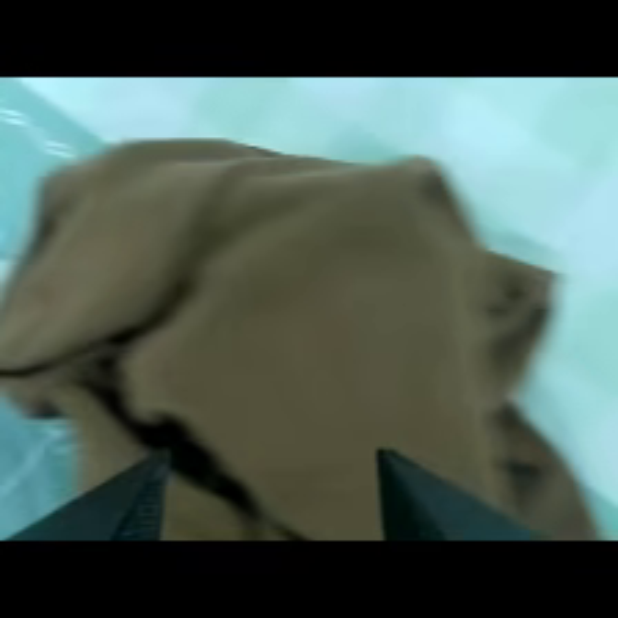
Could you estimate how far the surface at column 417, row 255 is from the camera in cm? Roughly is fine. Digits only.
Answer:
29
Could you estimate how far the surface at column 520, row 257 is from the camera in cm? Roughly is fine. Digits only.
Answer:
31
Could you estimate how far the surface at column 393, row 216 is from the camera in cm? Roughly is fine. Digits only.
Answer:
30
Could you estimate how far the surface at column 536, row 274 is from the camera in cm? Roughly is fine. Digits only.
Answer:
30
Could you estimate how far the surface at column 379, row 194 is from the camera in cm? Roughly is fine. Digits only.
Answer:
30
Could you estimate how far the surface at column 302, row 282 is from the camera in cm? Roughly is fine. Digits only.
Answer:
29
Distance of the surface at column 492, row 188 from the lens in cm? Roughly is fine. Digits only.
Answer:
31
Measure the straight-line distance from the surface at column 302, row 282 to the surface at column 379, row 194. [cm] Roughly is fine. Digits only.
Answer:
6
